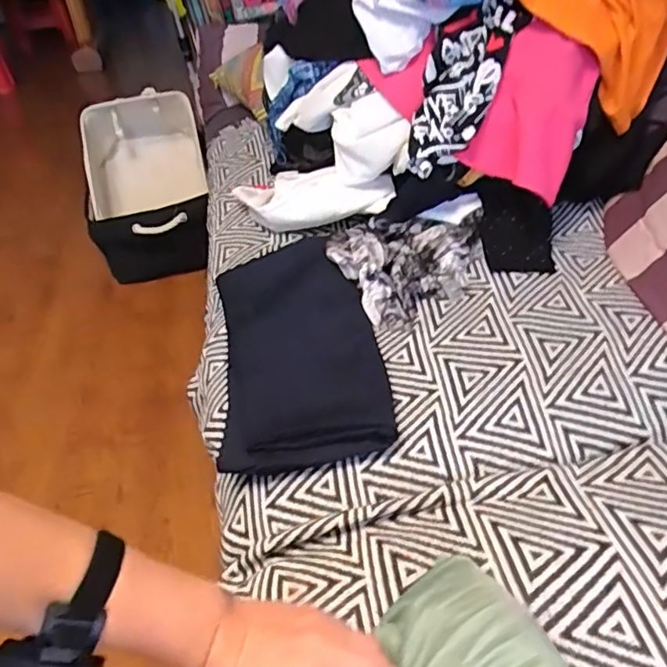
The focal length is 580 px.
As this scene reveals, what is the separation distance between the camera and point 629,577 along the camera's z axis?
49.6cm

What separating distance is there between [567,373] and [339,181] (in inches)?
18.89

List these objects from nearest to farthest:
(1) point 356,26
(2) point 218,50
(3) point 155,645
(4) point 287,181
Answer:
(3) point 155,645
(1) point 356,26
(4) point 287,181
(2) point 218,50

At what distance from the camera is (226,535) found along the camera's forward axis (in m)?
0.655

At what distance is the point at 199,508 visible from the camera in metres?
1.030

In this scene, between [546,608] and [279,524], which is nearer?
[546,608]

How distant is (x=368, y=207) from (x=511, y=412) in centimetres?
43.1

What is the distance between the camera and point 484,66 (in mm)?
772

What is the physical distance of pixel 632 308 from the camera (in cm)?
73.7

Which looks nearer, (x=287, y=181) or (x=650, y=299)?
(x=650, y=299)

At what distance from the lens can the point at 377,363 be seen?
720mm

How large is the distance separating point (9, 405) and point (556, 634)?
1379 mm

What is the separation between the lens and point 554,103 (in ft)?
2.515

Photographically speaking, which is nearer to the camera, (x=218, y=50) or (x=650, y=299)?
(x=650, y=299)

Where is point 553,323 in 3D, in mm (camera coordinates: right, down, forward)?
(277, -12, 732)

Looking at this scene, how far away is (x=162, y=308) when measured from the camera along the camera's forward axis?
1.512 metres

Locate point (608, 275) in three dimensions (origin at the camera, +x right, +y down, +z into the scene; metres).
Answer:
(0.374, -0.078, 0.791)

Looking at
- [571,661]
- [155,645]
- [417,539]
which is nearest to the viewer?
[155,645]

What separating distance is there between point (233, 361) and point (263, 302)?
0.091 m

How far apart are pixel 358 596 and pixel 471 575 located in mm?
110

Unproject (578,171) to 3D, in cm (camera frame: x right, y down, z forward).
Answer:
(37.0, -24.5, 87.9)

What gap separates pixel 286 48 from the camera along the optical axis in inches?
41.46

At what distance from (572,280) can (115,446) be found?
0.982m
